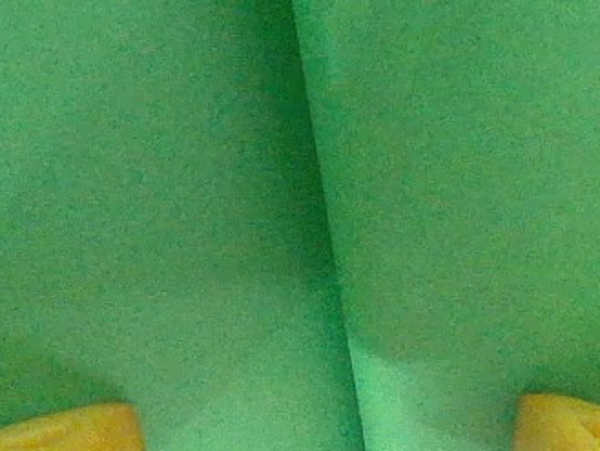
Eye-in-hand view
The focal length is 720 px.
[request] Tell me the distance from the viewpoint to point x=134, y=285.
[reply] 8.4 centimetres
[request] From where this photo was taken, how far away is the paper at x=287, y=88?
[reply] 8.5 centimetres
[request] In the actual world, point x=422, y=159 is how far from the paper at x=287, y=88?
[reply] 1.8 centimetres
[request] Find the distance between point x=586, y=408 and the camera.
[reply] 8.6 centimetres
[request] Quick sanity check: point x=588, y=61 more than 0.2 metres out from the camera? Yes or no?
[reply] no
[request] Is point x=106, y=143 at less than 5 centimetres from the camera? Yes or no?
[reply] no
